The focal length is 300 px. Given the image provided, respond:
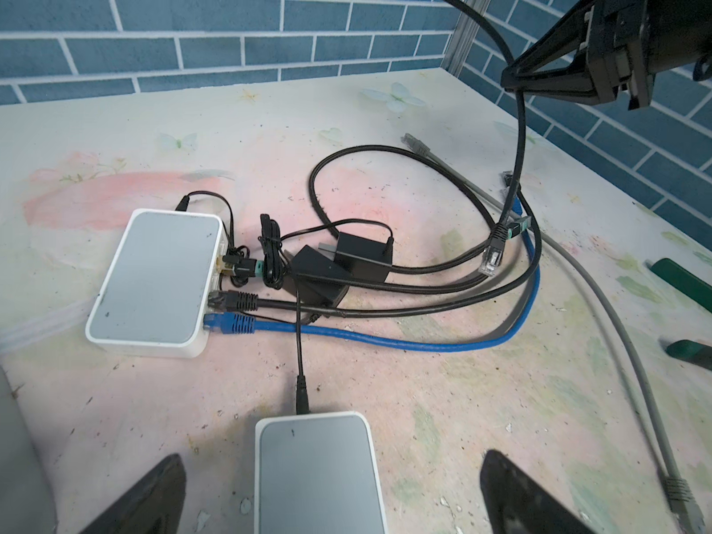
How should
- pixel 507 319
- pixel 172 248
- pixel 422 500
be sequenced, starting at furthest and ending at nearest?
pixel 507 319 > pixel 172 248 > pixel 422 500

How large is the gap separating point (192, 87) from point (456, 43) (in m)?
0.56

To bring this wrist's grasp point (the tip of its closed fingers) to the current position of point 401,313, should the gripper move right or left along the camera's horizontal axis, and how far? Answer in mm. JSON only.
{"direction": "right", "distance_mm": 44}

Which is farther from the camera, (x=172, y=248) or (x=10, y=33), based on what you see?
(x=10, y=33)

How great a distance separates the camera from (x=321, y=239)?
304 millimetres

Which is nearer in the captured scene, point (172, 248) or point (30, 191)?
point (172, 248)

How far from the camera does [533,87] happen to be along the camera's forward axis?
298 millimetres

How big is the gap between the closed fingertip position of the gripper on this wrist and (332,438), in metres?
0.09

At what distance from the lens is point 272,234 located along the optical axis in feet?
0.75

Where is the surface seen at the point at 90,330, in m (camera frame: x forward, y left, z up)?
(0.173, 0.169, -0.037)

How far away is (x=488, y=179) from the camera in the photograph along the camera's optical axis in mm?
456

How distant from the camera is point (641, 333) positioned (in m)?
0.34

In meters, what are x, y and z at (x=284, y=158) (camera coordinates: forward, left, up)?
(0.371, 0.091, 0.122)

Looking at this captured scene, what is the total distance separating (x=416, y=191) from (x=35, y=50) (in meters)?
0.47

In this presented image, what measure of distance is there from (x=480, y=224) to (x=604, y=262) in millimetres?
159

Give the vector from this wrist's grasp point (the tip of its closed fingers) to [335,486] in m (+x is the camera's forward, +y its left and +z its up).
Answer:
(0.069, 0.003, -0.056)

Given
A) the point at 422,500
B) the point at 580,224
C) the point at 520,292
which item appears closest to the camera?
the point at 422,500

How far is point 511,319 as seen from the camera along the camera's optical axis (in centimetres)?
30.0

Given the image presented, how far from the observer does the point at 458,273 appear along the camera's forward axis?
32.1 cm

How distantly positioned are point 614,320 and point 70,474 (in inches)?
17.60

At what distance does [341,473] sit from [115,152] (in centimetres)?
36.7

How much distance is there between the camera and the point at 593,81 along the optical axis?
25.8cm

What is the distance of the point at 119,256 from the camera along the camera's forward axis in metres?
0.20

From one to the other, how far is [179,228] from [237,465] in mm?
163

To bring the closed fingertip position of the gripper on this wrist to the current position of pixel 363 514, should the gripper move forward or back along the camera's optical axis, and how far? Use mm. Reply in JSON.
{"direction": "forward", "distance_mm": 65}

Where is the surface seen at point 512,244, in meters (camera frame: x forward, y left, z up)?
(0.374, -0.182, 0.022)

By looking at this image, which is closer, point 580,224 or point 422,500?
point 422,500
